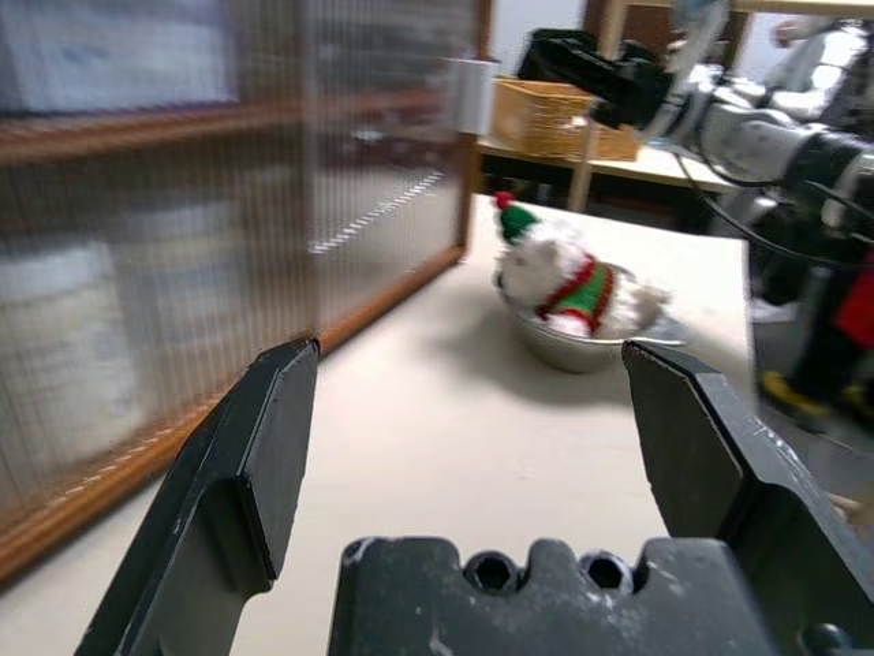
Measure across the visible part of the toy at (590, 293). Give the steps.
True size ≈ 12.3 cm
Edge pixels: (501, 232), (642, 329)
Size in the image = √((642 − 501)² + (329 − 232)²) = 171 px
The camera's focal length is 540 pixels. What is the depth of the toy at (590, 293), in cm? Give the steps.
Depth = focal length × true size / size in the image = 540 × 12.3 / 171 = 38.8 cm
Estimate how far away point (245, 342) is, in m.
0.309
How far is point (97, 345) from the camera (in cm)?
23.0
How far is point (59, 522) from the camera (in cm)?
22.2
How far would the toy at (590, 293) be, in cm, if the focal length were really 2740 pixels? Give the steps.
Depth = focal length × true size / size in the image = 2740 × 12.3 / 171 = 197.1 cm
